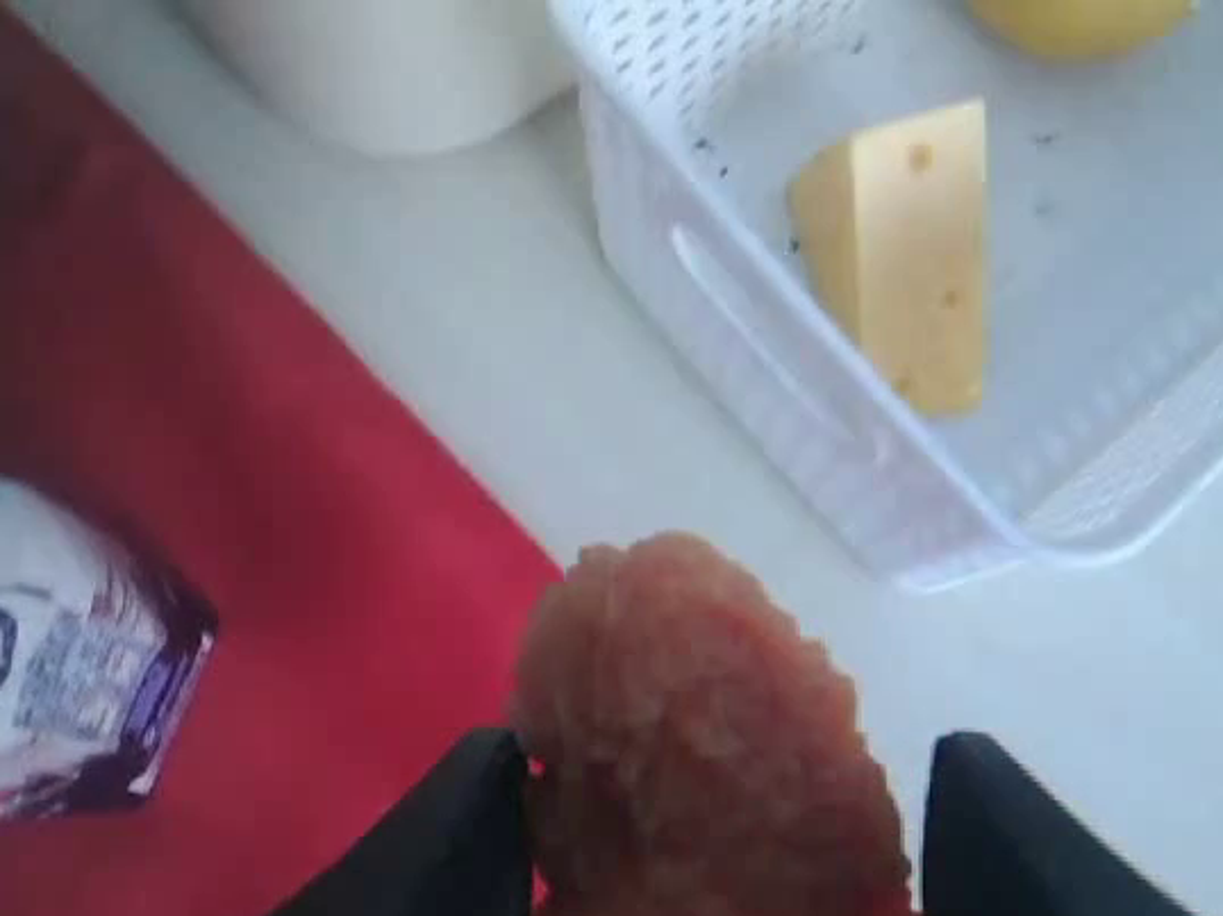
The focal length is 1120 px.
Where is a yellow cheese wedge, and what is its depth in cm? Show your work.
Position in the image: (887, 203)
Opposite edges: (808, 259), (983, 259)
Span in the image = 983 - 808 = 175 px
True span: about 4.2 cm
Depth = focal length * true span / span in the image = 1120 * 4.2 / 175 = 26.9 cm
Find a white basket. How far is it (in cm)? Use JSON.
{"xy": [1219, 203], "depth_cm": 30.0}
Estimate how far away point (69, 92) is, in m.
0.27
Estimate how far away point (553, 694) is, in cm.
10.9
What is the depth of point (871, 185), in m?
0.25
